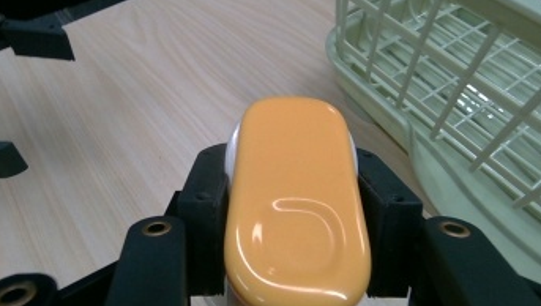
**Out of the spot at pixel (265, 59) and the spot at pixel (402, 122), which is closer in?**
spot at pixel (402, 122)

**Is the spot at pixel (330, 67) further away from the camera than the spot at pixel (415, 46)? Answer yes or no.**
yes

**Compute the depth of the spot at pixel (365, 92) in camera coordinates. [centimeters] No need to be exact.**
25

**So is the spot at pixel (35, 257) further from the camera than 10 centimeters, would you say? Answer yes or no.**
yes

**So how far away from us is the spot at pixel (163, 231) in this picture (centimeters)? No need to be exact.**
7

**Between the spot at pixel (163, 231) and the spot at pixel (365, 92), how far is it (centimeters)? No need to be exact.**
21

**How far is the spot at pixel (330, 67) located from the spot at pixel (265, 59) (centimeters)? No need to be exact.**
6

